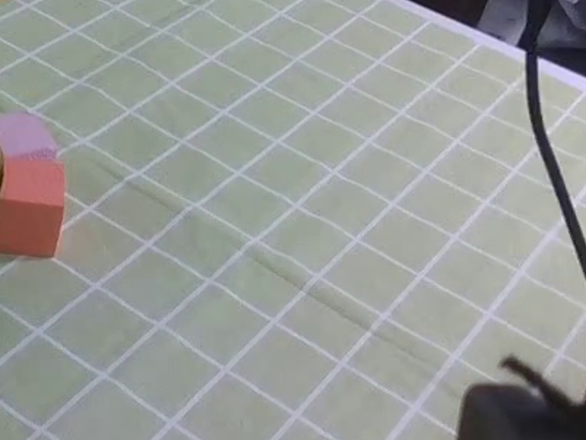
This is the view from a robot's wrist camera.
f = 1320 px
1. Checking: how far is the spot at pixel 439,315 from my camera right now (centimetres)?
69.6
2. Between the spot at pixel 450,252 and the spot at pixel 439,315, what's the distance (centimetres)?
5.6
3. How long would a straight line from the spot at pixel 300,320 to the spot at pixel 573,192 be (centimetres)?
23.7
4. Tell me: the spot at pixel 300,320 or the spot at pixel 573,192, which is nearer the camera?
spot at pixel 300,320
5. I want to know how far the spot at pixel 455,336 is from the spot at pixel 477,269. I need it in centimetres.
6.1
6. depth from camera for the spot at pixel 477,269
I need it in centimetres.
73.7
